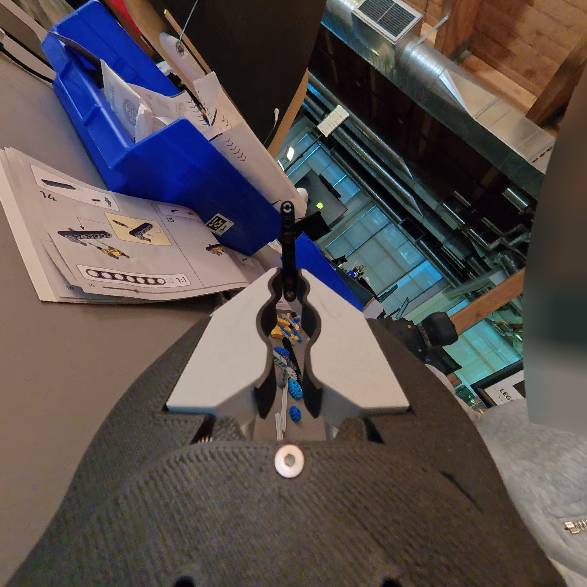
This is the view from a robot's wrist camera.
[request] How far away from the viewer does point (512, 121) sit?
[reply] 221.1 cm.
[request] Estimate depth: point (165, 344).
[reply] 16.9 cm.
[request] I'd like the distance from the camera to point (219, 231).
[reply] 36.1 cm.
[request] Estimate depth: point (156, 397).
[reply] 6.6 cm.
